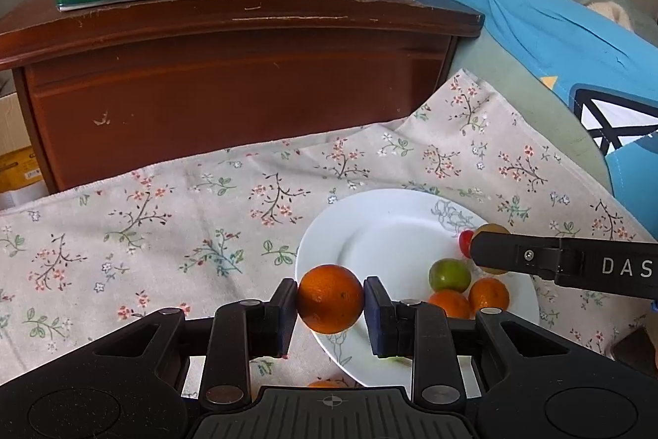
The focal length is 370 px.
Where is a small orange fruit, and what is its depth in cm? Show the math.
Pixel: (330, 298)
Edges: (330, 264), (330, 334)
Size in pixels = 334 - 264 = 70 px
Physical size: about 2.9 cm
Depth = focal length * physical size / size in pixels = 370 * 2.9 / 70 = 15.3 cm
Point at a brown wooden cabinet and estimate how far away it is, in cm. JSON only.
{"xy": [234, 74], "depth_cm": 30.1}
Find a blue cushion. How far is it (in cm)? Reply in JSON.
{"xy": [581, 54], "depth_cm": 27.9}
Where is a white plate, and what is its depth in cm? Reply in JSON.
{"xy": [382, 232], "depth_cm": 31.9}
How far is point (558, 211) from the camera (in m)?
0.336
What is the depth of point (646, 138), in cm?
23.8
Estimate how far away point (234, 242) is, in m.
0.288
